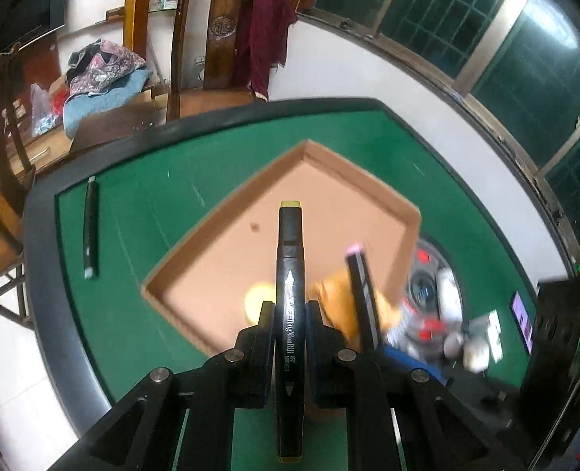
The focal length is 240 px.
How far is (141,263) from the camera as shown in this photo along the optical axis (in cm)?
22.1

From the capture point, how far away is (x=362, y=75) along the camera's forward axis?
3.800 ft

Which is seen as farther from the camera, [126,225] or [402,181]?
[402,181]

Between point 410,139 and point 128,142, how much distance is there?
2.107 feet

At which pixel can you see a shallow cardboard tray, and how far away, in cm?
[365, 174], 33.4 cm

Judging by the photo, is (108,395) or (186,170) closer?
(108,395)

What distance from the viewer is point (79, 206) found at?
22.5 cm

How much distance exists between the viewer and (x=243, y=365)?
2.89 inches

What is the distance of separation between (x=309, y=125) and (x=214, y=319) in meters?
0.384

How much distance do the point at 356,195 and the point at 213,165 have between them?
0.702 feet

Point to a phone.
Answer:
[521,320]

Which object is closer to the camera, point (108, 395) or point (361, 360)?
point (361, 360)

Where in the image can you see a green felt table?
(135, 201)

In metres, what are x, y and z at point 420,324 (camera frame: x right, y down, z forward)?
(0.173, 0.116, 0.272)

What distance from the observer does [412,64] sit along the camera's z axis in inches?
37.21

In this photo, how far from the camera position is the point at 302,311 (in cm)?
11.2

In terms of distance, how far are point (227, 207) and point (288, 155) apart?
12.5 cm

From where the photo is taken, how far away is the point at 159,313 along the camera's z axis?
0.202m

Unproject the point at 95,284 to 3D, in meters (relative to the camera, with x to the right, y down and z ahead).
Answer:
(-0.205, 0.050, 0.192)

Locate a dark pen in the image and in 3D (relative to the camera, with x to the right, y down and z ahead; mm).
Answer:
(90, 225), at (-234, -15, 214)

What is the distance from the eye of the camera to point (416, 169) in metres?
0.476
